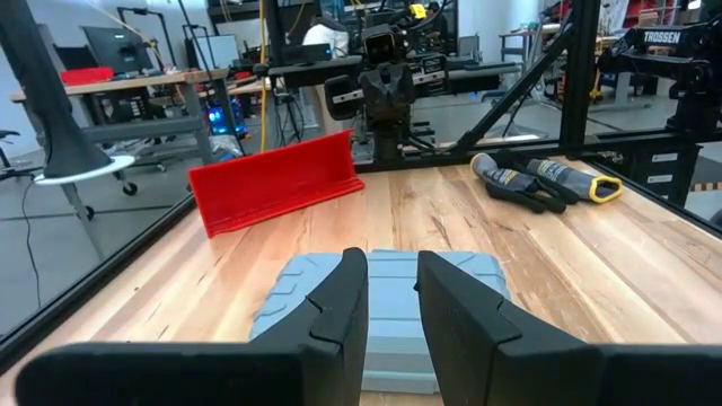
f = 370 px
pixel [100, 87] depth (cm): 244.5
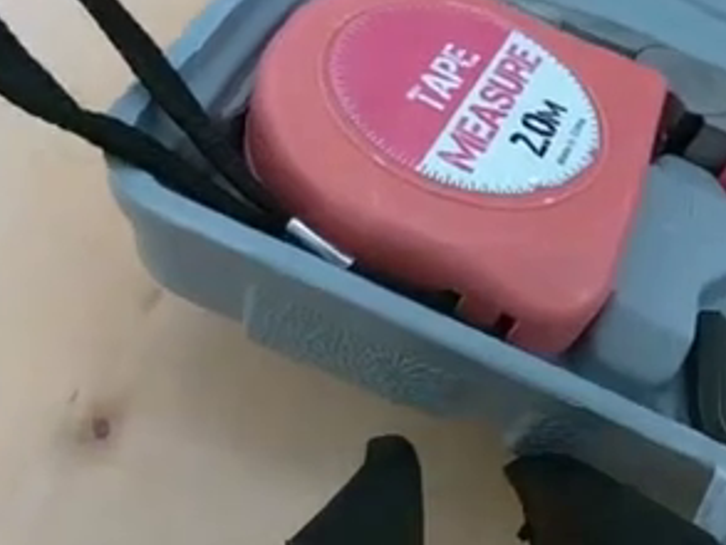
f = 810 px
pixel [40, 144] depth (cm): 16.9
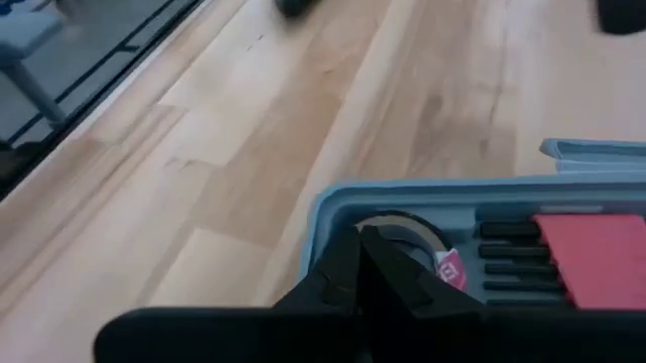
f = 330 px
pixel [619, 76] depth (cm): 15.6
